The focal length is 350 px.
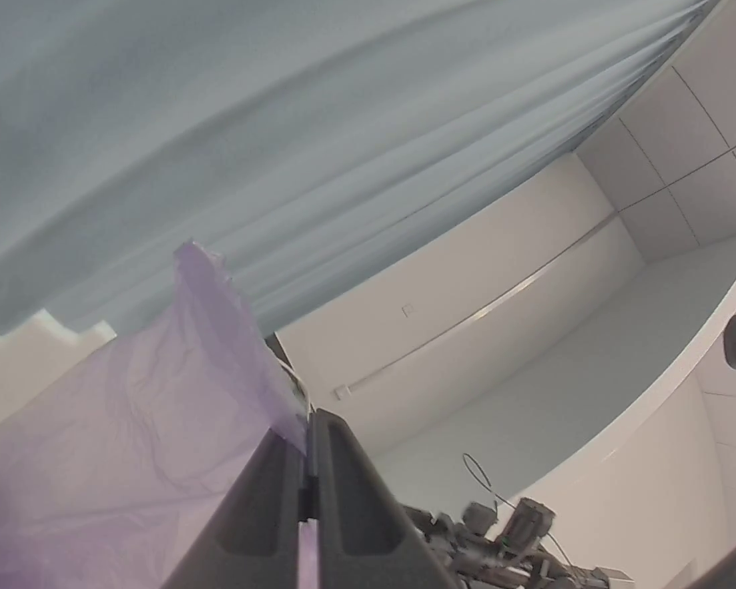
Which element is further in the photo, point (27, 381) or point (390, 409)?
point (390, 409)

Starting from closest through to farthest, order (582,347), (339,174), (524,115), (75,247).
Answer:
1. (75,247)
2. (339,174)
3. (524,115)
4. (582,347)

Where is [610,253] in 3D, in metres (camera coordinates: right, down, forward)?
(1.778, -0.235, 2.307)

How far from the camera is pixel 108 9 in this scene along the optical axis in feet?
0.594

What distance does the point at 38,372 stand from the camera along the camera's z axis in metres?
0.500

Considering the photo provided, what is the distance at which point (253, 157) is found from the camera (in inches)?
17.67

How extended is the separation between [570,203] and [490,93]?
2.031 metres

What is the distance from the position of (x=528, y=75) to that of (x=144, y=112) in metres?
0.824

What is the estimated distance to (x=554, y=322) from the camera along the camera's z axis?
231.5 centimetres

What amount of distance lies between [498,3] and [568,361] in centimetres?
201.7

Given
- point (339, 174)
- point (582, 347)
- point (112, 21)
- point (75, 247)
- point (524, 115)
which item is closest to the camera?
point (112, 21)

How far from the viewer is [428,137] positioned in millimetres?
747

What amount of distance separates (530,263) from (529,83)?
1.747 meters

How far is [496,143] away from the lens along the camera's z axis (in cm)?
106.5

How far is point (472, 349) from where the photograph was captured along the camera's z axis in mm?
2325

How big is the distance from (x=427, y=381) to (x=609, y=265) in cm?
154.5

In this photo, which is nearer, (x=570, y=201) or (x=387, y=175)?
(x=387, y=175)

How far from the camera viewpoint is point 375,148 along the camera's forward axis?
666mm

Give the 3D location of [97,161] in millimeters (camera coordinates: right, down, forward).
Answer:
(-248, -118, 240)

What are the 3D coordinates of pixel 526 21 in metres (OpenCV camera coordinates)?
(0.318, -0.478, 0.497)

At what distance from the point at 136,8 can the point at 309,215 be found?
617mm

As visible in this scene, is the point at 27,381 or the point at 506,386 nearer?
the point at 27,381

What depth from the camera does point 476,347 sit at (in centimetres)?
232.5
